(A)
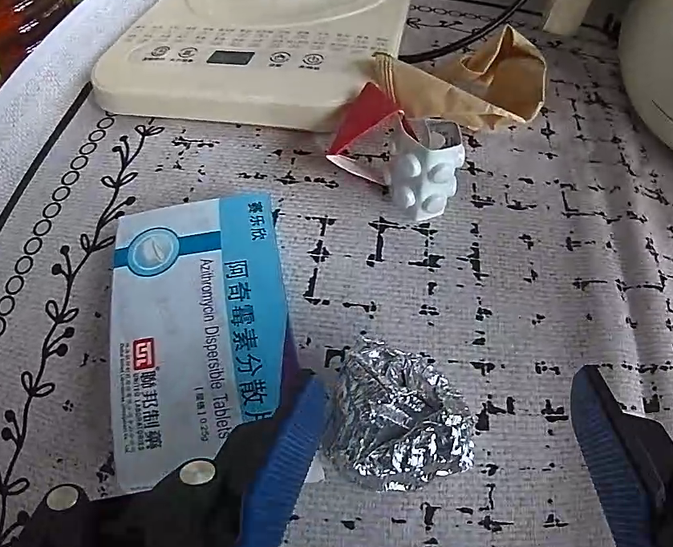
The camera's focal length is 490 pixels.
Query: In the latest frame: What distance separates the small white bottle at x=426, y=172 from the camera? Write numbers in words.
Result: Seven inches.
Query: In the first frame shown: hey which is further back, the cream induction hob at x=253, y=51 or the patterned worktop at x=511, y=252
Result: The cream induction hob.
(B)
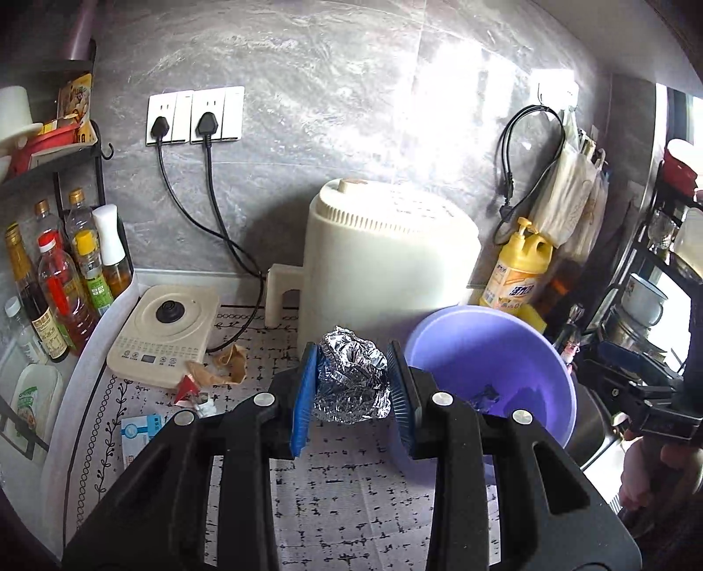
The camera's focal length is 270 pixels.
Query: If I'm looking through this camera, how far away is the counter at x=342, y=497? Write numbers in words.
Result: Nine inches.
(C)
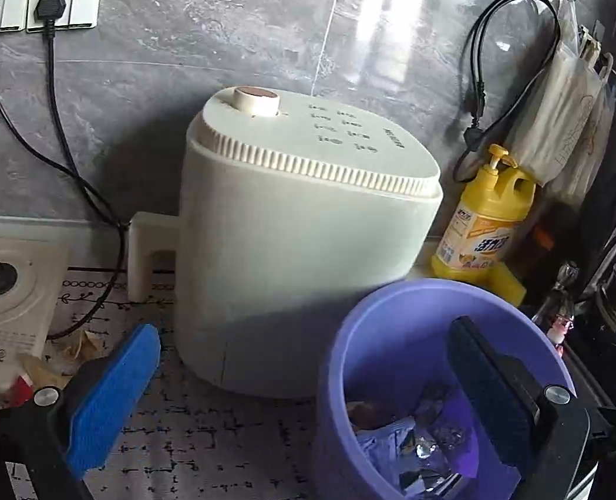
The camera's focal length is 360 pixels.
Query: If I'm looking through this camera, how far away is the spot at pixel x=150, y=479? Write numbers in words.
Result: Ten inches.
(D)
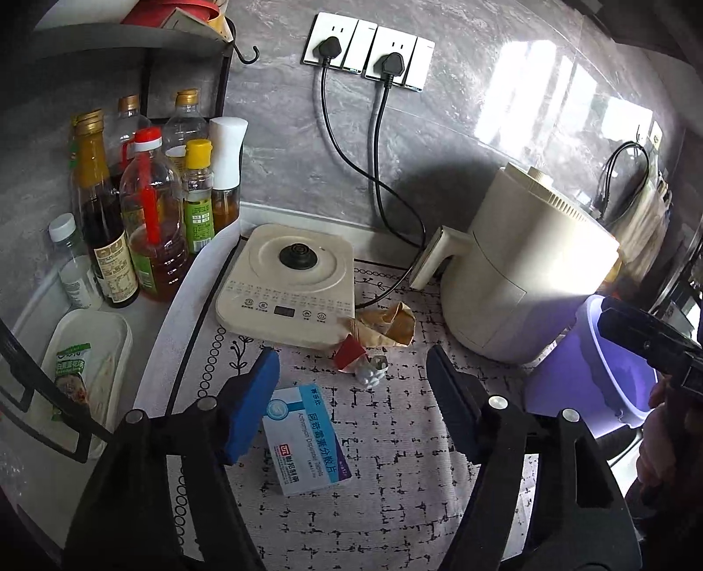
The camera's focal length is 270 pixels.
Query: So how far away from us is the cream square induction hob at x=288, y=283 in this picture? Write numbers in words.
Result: Fourteen inches.
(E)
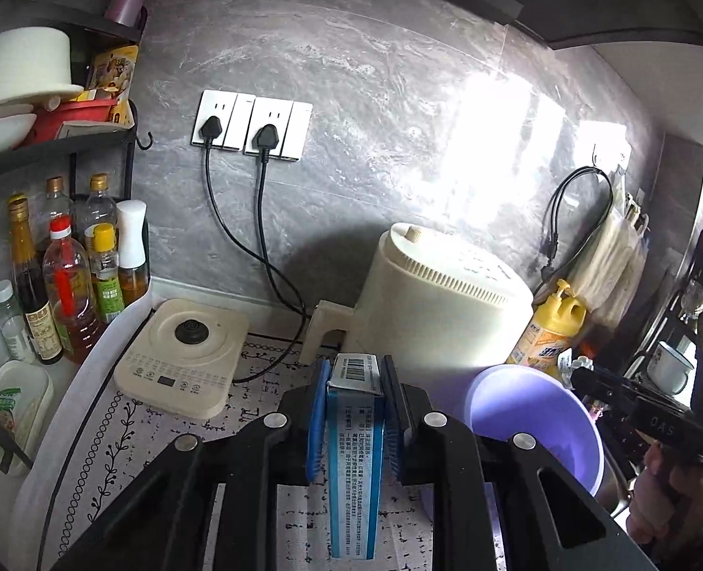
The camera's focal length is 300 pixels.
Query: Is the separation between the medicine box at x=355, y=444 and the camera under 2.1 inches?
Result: No.
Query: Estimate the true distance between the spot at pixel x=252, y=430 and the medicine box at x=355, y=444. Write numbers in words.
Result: Two inches.
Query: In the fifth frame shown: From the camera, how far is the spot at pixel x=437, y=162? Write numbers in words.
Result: Seventeen inches.
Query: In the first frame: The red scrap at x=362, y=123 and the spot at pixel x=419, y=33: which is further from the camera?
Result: The spot at pixel x=419, y=33.
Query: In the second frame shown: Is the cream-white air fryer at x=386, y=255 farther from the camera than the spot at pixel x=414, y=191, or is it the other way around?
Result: The spot at pixel x=414, y=191.
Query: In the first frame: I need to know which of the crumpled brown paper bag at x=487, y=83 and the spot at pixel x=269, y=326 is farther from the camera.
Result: The crumpled brown paper bag at x=487, y=83.
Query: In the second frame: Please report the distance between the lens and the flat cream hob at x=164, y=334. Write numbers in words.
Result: Fourteen inches.
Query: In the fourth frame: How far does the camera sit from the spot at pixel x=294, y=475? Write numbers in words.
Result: Seven inches.
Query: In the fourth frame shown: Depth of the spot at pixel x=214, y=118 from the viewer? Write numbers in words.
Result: Eleven inches.
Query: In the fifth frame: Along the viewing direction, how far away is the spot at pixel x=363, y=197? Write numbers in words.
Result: Eighteen inches.
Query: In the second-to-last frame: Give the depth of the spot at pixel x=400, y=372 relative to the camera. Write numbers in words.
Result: Thirteen inches.
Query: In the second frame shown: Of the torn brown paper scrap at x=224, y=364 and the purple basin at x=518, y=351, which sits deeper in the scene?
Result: The torn brown paper scrap.
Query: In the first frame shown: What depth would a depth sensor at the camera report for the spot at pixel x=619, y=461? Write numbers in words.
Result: Three inches.
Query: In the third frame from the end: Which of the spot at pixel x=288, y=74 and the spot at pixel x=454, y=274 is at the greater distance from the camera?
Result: The spot at pixel x=454, y=274.
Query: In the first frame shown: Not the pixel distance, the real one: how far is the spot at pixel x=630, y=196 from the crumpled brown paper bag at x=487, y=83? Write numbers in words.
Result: Four inches.
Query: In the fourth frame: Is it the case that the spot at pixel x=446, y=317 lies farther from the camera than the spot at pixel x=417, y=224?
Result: No.
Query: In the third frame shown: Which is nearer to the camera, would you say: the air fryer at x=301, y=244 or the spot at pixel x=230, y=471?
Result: The air fryer at x=301, y=244.
